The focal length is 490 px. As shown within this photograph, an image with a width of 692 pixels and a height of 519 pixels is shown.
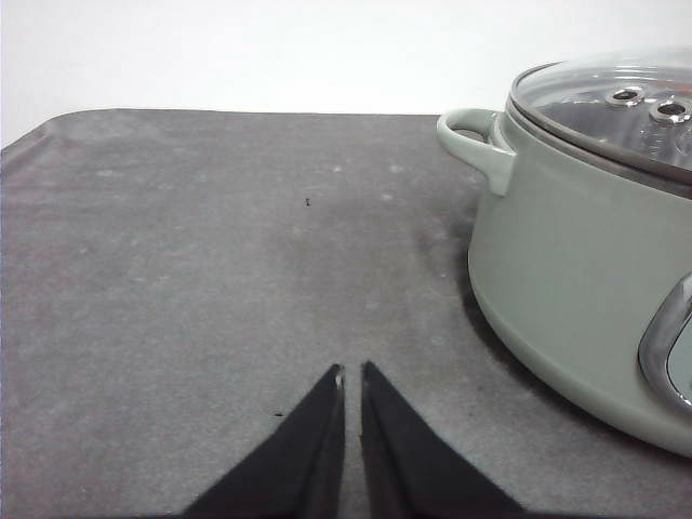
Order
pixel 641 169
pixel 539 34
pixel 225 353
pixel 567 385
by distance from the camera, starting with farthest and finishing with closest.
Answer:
pixel 539 34 → pixel 225 353 → pixel 567 385 → pixel 641 169

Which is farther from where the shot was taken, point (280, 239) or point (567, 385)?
point (280, 239)

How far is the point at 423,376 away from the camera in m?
0.28

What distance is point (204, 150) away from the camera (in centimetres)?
57.7

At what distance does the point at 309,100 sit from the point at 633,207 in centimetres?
57.4

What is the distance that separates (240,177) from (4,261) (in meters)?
0.22

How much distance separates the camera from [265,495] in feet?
0.25

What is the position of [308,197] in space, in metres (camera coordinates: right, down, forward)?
(-0.050, -0.060, 0.481)

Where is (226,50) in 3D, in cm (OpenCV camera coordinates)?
(-17.8, -27.8, 65.8)

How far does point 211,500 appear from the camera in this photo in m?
0.07

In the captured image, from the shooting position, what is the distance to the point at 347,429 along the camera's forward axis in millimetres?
253

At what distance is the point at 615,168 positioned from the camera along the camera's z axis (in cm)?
19.9

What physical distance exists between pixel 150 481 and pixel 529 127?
24.6cm

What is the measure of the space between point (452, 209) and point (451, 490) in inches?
16.02

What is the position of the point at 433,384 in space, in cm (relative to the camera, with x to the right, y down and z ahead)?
(4.2, 7.2, 28.1)

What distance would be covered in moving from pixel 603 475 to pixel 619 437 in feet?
0.09

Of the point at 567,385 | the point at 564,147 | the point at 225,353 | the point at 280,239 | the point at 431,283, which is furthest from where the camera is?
the point at 280,239

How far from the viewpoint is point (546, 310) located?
9.59 inches

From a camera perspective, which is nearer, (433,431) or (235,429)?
(433,431)

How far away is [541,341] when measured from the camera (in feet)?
0.82

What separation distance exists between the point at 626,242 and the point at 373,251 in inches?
8.69

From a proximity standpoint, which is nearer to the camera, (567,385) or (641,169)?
(641,169)

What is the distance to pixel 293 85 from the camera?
0.69 meters
